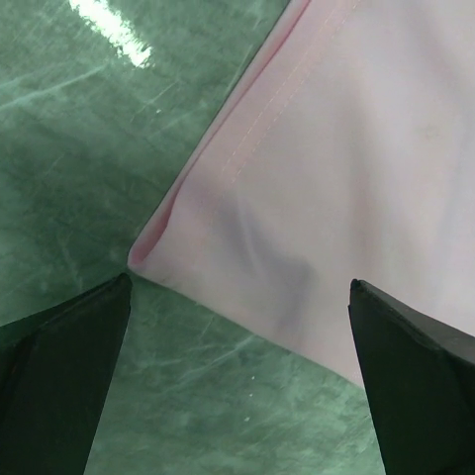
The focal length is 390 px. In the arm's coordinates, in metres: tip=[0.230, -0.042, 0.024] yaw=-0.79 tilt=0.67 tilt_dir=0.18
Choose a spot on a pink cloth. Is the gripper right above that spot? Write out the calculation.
Pink cloth: pixel (387, 148)
Where the gripper would land: (222, 268)
Offset right in the picture ≈ 0.078 m
Offset up in the picture ≈ 0.048 m
Picture right, in the arm's axes = (cos(yaw), sin(yaw)) = (cos(-0.79), sin(-0.79)) = (0.704, -0.710)
Picture up, in the arm's axes = (-sin(yaw), cos(yaw)) = (0.710, 0.704)
Move = offset right × picture right + offset up × picture up = 0.078 × (0.704, -0.710) + 0.048 × (0.710, 0.704) = (0.089, -0.022) m
Goal = tip + move = (0.230, -0.042) + (0.089, -0.022) = (0.319, -0.064) m
Length of the move = √(0.089² + (-0.022)²) = 0.092 m
Lined up (within 0.02 m)? 0.092 ≥ 0.02, so no
